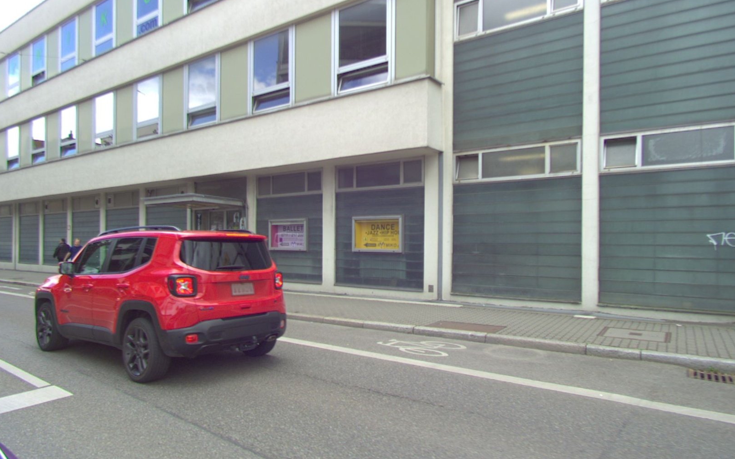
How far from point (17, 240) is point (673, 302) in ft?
105

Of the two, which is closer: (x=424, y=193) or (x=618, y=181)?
(x=618, y=181)

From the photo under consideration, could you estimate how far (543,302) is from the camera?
982 centimetres

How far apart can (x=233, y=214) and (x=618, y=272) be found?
14.2 meters

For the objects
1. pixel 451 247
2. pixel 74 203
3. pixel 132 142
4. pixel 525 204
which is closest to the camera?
pixel 525 204

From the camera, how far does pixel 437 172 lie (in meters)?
11.4

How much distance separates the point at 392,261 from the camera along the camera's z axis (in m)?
12.3

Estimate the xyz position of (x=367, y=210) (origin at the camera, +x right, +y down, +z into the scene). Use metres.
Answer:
(-0.01, -0.49, 12.56)

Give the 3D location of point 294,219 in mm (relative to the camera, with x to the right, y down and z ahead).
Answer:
(-2279, -314, 14135)

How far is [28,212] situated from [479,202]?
2661cm

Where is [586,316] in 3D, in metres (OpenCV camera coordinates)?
(4.27, 1.64, 8.85)

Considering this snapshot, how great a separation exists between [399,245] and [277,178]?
17.0 ft

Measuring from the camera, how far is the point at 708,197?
838cm

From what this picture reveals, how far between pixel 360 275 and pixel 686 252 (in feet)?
24.8

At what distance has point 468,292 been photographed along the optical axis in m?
10.8

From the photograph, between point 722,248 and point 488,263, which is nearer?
point 722,248

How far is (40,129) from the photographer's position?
2470 cm

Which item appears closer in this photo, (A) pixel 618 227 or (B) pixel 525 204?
(A) pixel 618 227

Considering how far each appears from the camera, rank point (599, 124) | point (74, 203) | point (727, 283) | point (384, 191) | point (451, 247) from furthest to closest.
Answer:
1. point (74, 203)
2. point (384, 191)
3. point (451, 247)
4. point (599, 124)
5. point (727, 283)

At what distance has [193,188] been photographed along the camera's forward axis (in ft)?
56.0

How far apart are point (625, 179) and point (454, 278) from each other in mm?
4203

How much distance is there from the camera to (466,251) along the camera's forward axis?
434 inches

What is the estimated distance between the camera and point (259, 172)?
47.9 ft
